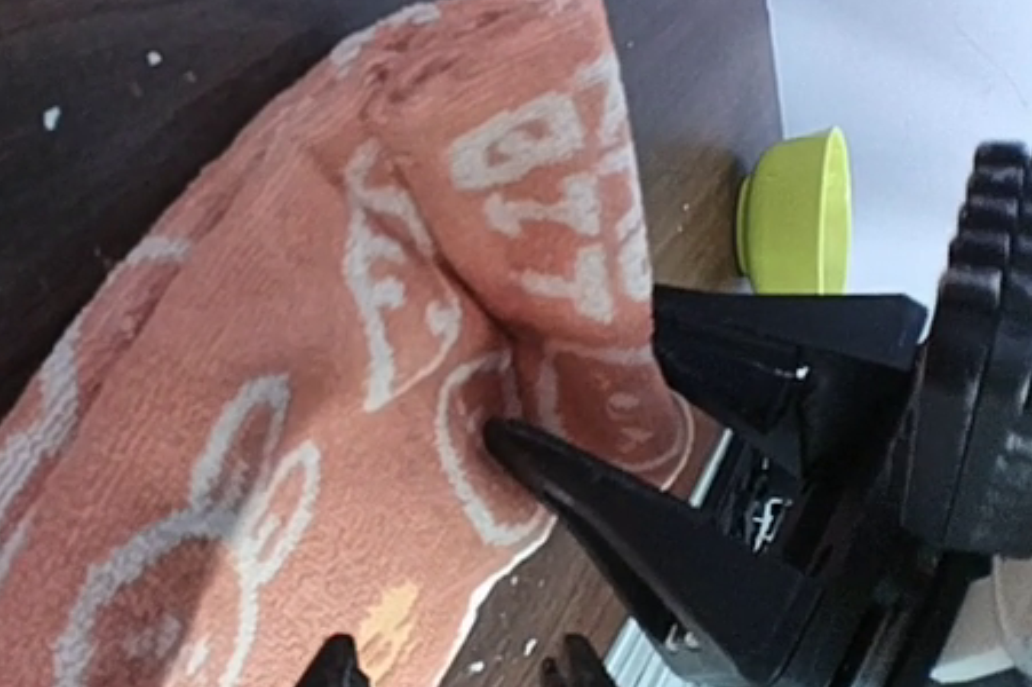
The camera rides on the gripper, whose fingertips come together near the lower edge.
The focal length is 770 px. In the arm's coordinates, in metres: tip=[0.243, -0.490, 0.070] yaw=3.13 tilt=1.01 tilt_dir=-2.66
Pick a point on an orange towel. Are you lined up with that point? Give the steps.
Orange towel: pixel (239, 475)
Going straight down, the gripper lands at: (261, 592)
Offset right in the image ~ -0.009 m
Offset up in the image ~ 0.024 m
Image right, in the arm's axes = (cos(yaw), sin(yaw)) = (cos(3.13), sin(3.13)) = (-1.000, 0.012)
Image up, in the arm's axes = (-sin(yaw), cos(yaw)) = (-0.012, -1.000)
Move = offset right * image right + offset up * image up = -0.009 * (-1.000, 0.012) + 0.024 * (-0.012, -1.000) = (0.009, -0.024) m
New position = tip + move = (0.243, -0.490) + (0.009, -0.024) = (0.252, -0.514) m
Distance to move = sqrt(0.009**2 + (-0.024)**2) = 0.026 m
Lined up (within 0.02 m)? 0.026 >= 0.02, so no
